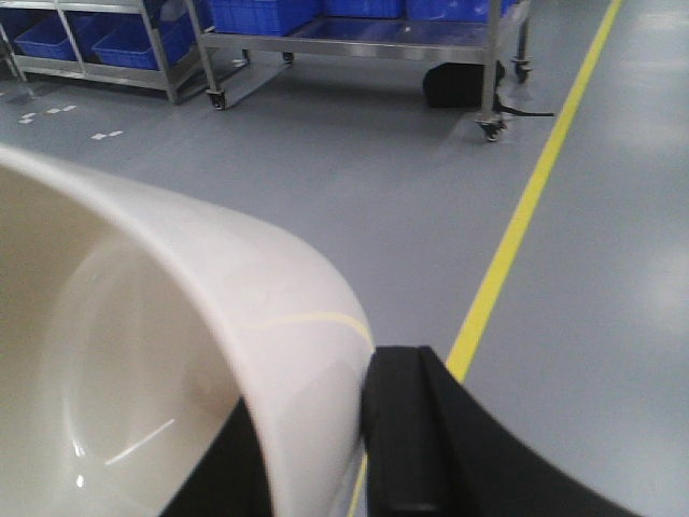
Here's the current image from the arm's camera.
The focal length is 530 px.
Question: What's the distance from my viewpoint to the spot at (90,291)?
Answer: 6.3 inches.

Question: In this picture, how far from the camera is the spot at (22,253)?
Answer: 5.8 inches.

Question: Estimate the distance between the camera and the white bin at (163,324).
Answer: 6.4 inches.

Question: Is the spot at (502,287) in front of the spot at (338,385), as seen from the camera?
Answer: No.

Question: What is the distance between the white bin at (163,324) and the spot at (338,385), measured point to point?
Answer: 3.3 inches.

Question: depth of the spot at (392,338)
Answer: 55.3 inches.

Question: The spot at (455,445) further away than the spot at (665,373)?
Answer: No.

